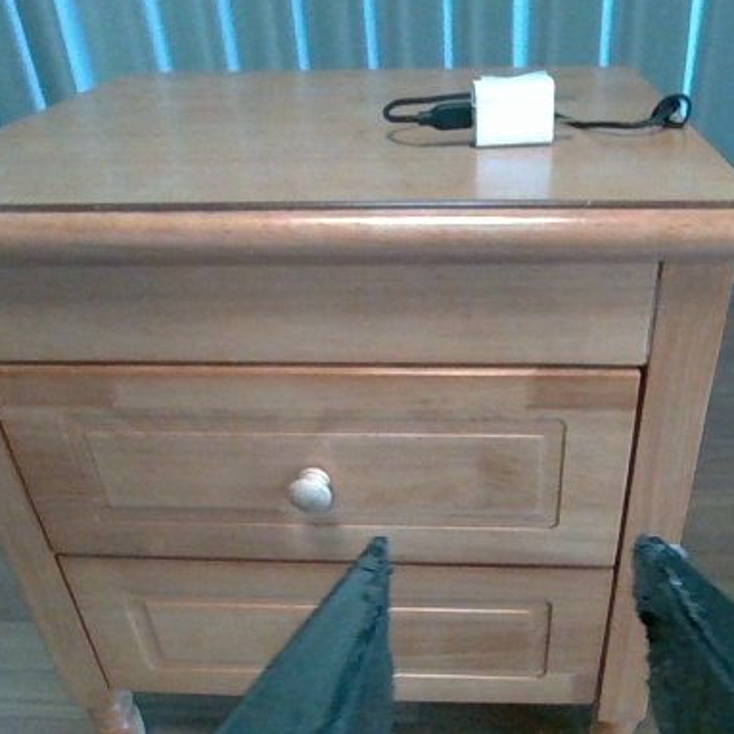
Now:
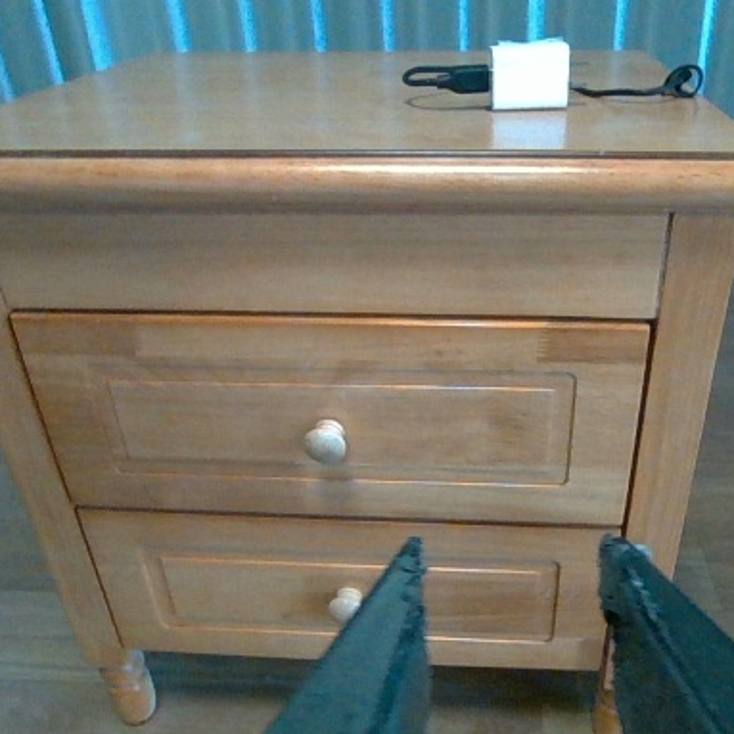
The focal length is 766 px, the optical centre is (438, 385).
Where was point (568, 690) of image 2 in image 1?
[562, 722]
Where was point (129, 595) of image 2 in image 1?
[114, 638]
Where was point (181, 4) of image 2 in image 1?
[159, 8]
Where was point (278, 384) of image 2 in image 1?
[261, 433]
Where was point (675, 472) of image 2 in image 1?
[668, 514]
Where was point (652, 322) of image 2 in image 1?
[642, 369]
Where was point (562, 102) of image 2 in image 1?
[547, 138]
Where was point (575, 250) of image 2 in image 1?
[563, 298]
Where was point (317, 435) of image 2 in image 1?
[301, 486]
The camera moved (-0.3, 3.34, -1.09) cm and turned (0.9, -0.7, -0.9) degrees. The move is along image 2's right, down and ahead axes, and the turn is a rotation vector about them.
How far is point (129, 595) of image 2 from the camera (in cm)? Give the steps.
In image 1: (114, 638)
Lens distortion: small
Corrected for the turn = (114, 638) rotated by (-0.9, 0.7, 0.9) degrees = (119, 645)
Disparity in y = 645 - 595 = 50 px
Pixels from centre = 645 - 385 = 260 px
Depth = (focal length * move down - pixels from centre * move ahead) / disparity = (766 * 3.34 - 260 * (-1.09)) / 50 = (2558.44 - (-283.4)) / 50 = 2841.84 / 50 = 56.8 cm
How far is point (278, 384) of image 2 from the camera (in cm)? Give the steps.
In image 1: (261, 433)
Lens distortion: small
Corrected for the turn = (261, 433) rotated by (-0.9, 0.7, 0.9) degrees = (270, 442)
Disparity in y = 442 - 384 = 58 px
Pixels from centre = 442 - 385 = 57 px
Depth = (focal length * move down - pixels from centre * move ahead) / disparity = (766 * 3.34 - 57 * (-1.09)) / 58 = (2558.44 - (-62.13)) / 58 = 2620.57 / 58 = 45.2 cm
